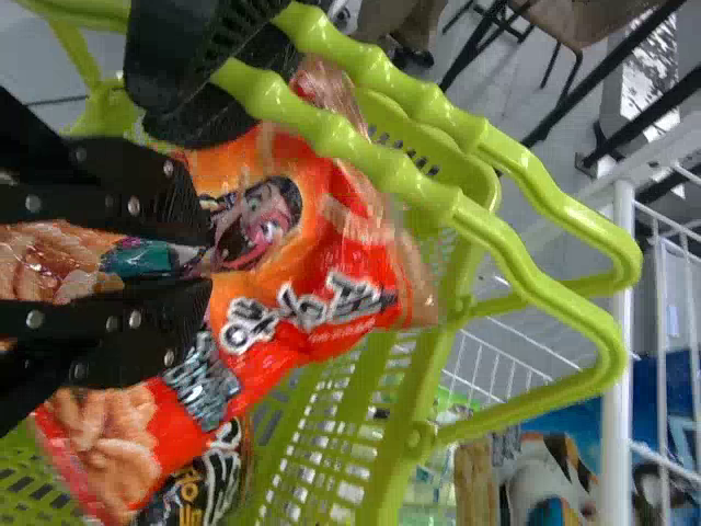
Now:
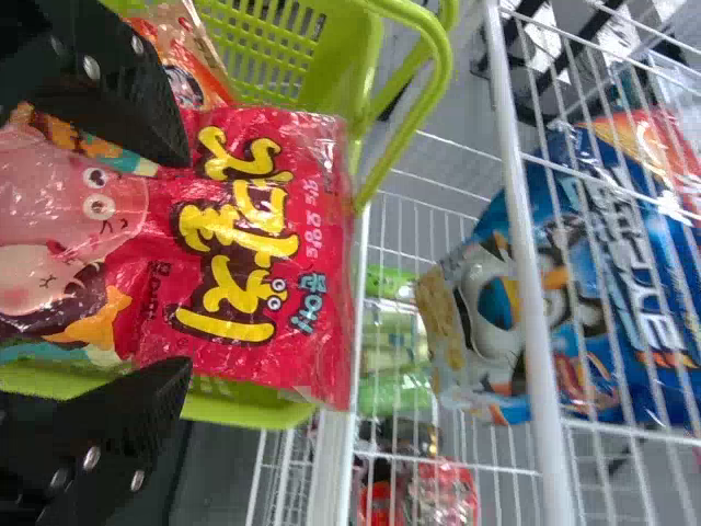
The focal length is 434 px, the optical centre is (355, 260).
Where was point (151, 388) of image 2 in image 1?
on the gripper
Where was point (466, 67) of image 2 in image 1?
[569, 160]
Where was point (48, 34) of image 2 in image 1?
moved
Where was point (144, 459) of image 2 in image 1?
on the gripper
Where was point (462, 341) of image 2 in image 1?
out of view
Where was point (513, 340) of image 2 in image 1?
out of view
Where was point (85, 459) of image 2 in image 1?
on the gripper
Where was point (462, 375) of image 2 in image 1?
out of view
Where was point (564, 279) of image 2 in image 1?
out of view
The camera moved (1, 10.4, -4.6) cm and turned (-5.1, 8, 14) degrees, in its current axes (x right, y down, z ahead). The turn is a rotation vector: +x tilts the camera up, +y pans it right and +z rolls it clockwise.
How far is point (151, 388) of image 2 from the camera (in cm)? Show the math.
Match in image 1: it moves with the camera, so can't triangulate
Estimated depth ≈ 14.0 cm
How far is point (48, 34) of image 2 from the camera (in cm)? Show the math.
Match in image 1: it moved, so can't triangulate
Estimated depth ≈ 9.4 cm
